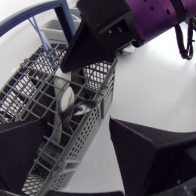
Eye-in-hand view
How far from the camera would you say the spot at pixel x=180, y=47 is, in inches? around 4.3 in
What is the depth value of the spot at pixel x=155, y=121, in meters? around 0.240 m
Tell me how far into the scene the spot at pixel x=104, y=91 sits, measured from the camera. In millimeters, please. around 147 mm
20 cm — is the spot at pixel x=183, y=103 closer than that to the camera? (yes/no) no
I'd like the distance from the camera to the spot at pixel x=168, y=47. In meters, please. around 0.362 m
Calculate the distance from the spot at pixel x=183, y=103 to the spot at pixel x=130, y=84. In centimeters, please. around 14.9 cm
